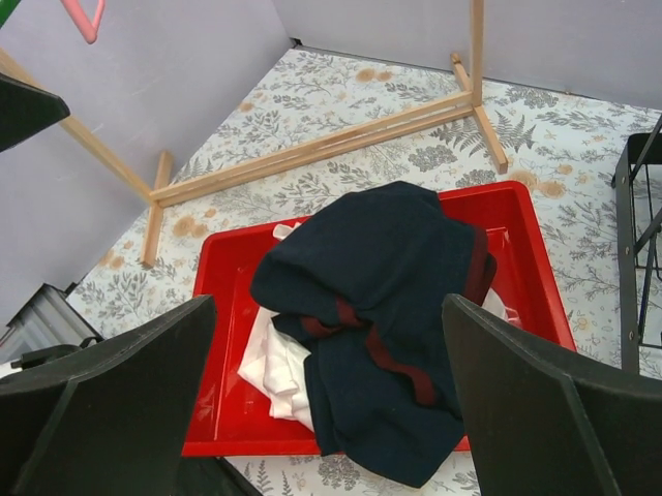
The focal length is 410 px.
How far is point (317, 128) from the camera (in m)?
0.76
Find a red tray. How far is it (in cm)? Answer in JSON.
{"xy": [231, 424], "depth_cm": 51.8}
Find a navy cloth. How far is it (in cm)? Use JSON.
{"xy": [357, 283], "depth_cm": 42.6}
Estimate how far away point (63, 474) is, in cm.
6.8
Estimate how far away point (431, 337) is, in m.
0.41
